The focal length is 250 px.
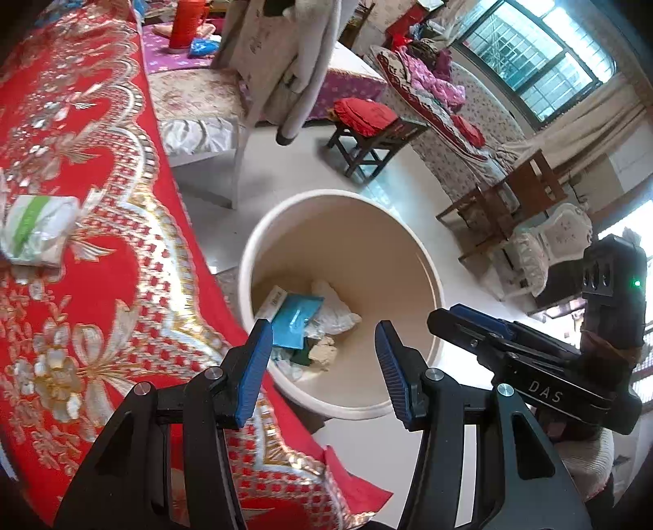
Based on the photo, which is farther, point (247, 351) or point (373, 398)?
point (373, 398)

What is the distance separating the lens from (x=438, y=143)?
5.799 feet

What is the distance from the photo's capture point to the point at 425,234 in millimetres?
1548

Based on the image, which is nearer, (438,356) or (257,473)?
(257,473)

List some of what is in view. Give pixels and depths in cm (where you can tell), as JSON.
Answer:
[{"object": "red-clothed table", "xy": [102, 285]}, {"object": "blue packet", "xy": [296, 320], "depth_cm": 43.0}, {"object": "cream round bin", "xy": [245, 260], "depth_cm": 22.0}, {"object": "white box", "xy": [272, 302], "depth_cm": 42.8}]

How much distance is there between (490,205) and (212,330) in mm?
1735

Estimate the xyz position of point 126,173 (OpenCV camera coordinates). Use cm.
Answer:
(-16.2, -7.7, 15.0)

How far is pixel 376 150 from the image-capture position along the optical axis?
1.538 meters

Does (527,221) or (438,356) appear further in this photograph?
(527,221)

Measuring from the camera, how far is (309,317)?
0.448 meters

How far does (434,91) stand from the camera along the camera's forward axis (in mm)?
1737

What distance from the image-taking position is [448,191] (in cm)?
190.4

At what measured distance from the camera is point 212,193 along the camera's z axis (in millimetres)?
1002

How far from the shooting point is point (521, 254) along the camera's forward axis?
4.956 feet

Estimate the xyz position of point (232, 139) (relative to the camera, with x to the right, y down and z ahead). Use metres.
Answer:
(-0.268, -0.379, 0.644)

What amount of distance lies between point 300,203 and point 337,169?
1.234 m

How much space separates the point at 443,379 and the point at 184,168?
4.044ft

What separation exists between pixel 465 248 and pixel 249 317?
1908mm
